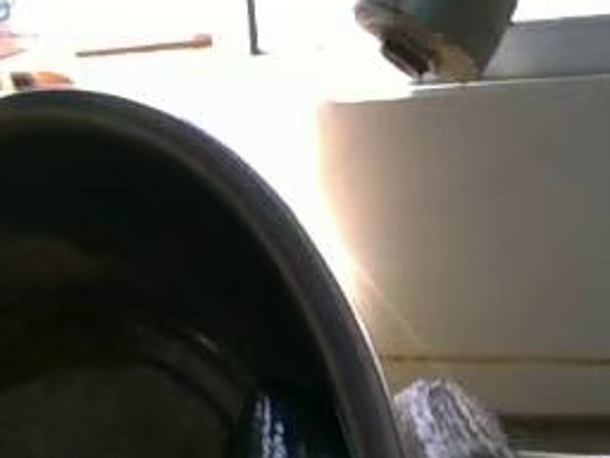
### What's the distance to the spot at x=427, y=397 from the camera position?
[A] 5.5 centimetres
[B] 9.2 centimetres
[B]

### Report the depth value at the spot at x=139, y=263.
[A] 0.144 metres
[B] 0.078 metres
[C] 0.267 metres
[A]

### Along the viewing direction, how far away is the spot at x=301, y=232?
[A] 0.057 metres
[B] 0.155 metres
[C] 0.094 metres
[C]

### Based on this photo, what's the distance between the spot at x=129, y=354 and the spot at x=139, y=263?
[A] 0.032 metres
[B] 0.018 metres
[B]

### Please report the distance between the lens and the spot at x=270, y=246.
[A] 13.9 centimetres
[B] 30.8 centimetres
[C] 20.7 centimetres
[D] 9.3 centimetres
[D]

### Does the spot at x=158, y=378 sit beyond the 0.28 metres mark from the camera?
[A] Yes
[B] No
[B]

